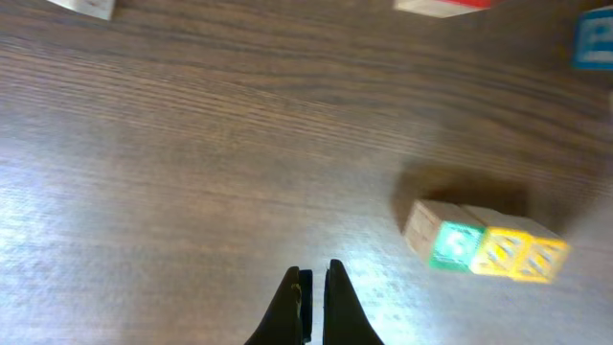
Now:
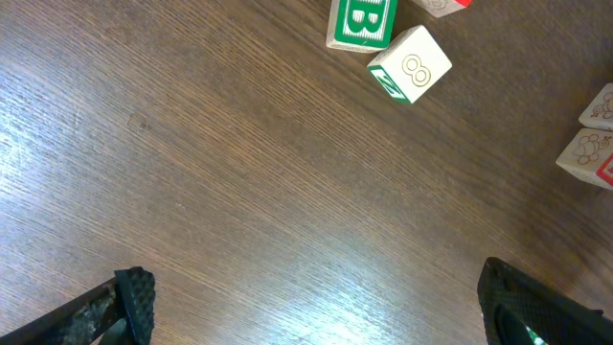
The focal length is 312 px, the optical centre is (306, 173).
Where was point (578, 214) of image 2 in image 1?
[464, 65]
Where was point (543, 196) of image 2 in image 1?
[404, 62]
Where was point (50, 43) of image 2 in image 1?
out of view
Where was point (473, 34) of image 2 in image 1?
out of view
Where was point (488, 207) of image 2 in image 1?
[335, 107]
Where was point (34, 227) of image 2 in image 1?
out of view
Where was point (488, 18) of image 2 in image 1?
out of view
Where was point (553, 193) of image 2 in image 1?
[414, 51]
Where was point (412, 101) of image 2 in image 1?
[69, 6]
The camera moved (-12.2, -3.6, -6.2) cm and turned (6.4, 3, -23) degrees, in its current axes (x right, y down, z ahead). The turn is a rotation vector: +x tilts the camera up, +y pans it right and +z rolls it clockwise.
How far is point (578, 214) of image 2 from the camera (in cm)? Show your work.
In image 1: (464, 65)
Lens distortion: small
With the camera's turn undone = (464, 65) rotated by (-6.4, -3, 23) degrees = (463, 167)
Shift in x = 463 − 578 = -115 px
Pixels from centre = 463 − 306 = 157 px
Depth = (focal length × move right − pixels from centre × move ahead) ÷ shift = (312 × (-12.2) − 157 × (-6.2)) ÷ (-115) = (-3806.4 − (-973.4)) ÷ (-115) = -2833 ÷ (-115) = 24.6 cm
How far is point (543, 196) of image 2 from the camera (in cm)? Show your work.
In image 1: (404, 62)
Lens distortion: small
With the camera's turn undone = (404, 62) rotated by (-6.4, -3, 23) degrees = (412, 142)
Shift in x = 412 − 543 = -131 px
Pixels from centre = 412 − 306 = 106 px
Depth = (focal length × move right − pixels from centre × move ahead) ÷ shift = (312 × (-12.2) − 106 × (-6.2)) ÷ (-131) = (-3806.4 − (-657.2)) ÷ (-131) = -3149.2 ÷ (-131) = 24.0 cm
